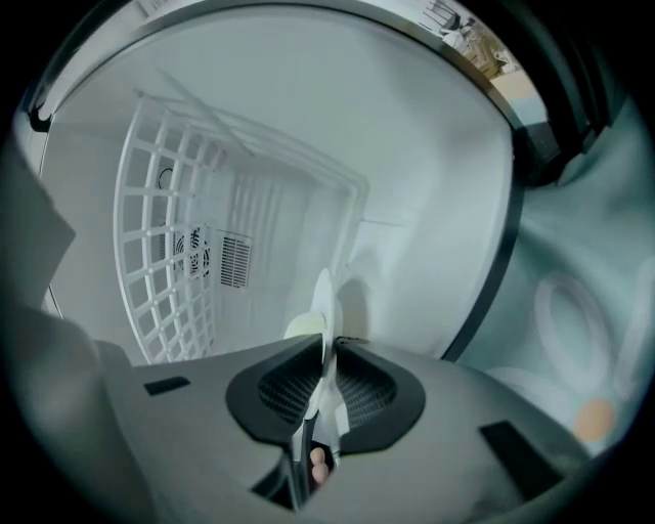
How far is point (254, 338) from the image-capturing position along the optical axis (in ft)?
0.924

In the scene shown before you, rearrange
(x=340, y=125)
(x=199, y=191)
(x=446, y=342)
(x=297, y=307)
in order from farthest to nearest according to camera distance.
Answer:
(x=297, y=307), (x=199, y=191), (x=340, y=125), (x=446, y=342)

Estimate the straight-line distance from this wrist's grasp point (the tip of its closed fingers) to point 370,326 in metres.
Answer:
0.046

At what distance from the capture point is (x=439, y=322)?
0.215 ft

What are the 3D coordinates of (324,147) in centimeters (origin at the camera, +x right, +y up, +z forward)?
(-0.3, 10.6, 12.7)

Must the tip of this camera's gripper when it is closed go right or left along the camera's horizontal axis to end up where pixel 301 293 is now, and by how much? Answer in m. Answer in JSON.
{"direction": "left", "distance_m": 0.040}

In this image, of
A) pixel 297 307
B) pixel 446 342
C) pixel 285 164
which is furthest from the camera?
pixel 297 307

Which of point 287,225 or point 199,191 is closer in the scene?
point 199,191

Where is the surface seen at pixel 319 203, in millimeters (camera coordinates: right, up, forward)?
(-13, 86, 227)

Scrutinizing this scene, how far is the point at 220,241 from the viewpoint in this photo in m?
0.224

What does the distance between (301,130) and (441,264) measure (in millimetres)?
141

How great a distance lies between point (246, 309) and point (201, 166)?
240 millimetres

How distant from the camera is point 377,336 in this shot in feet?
0.355

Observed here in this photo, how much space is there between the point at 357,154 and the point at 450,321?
0.141m

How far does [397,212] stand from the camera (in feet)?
0.365

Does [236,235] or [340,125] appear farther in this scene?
[236,235]

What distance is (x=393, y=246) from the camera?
113mm

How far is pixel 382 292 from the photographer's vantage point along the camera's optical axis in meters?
0.116

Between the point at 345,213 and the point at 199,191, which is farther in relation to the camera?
the point at 345,213

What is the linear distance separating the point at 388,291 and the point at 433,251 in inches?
1.79

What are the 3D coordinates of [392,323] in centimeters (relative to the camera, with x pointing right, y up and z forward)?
(4.4, -4.4, 9.7)

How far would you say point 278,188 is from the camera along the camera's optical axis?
215 millimetres

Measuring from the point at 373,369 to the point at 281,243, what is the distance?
0.703ft

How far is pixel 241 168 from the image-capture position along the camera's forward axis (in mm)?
198

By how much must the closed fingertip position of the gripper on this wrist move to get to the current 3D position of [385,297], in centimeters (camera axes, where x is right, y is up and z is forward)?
(5.0, 2.5, 0.4)

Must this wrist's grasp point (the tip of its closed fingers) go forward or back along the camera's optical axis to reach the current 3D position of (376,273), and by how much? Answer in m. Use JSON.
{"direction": "forward", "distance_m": 0.025}

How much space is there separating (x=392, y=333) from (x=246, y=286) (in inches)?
9.63
